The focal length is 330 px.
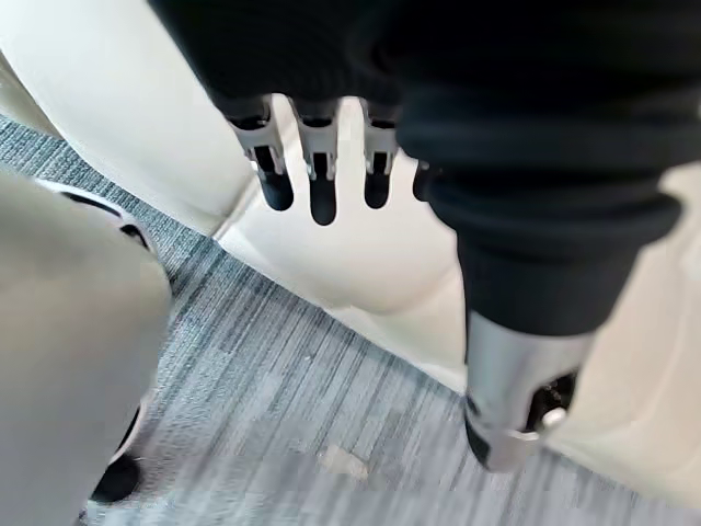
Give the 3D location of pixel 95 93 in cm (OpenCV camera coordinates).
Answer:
(-16.2, -11.0, 20.6)

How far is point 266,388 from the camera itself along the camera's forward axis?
24.33 inches

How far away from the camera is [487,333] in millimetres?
73

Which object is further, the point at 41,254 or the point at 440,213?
the point at 41,254

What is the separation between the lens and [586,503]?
3.495 ft

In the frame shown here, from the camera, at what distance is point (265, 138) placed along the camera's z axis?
0.413 feet

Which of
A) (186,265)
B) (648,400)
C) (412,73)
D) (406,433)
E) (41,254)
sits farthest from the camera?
(406,433)

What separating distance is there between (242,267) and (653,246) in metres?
0.624

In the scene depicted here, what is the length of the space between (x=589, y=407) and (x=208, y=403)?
570 millimetres

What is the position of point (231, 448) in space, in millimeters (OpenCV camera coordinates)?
(-224, 309, 588)

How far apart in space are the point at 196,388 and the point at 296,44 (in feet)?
2.028

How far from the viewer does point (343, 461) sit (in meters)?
0.680

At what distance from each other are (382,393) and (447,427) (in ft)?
0.700

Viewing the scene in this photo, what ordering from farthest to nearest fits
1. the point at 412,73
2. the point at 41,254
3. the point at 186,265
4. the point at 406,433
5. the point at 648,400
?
the point at 406,433, the point at 186,265, the point at 648,400, the point at 41,254, the point at 412,73

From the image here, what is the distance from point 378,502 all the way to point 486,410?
2.567ft

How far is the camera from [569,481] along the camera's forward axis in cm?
102.3

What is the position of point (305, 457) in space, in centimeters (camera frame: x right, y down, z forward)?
(-10.4, 35.7, 64.5)

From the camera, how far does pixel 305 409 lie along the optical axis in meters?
0.648

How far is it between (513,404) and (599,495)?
1459 millimetres

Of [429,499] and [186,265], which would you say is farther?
[429,499]

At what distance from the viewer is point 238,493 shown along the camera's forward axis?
590 mm

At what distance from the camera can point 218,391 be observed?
58.2cm
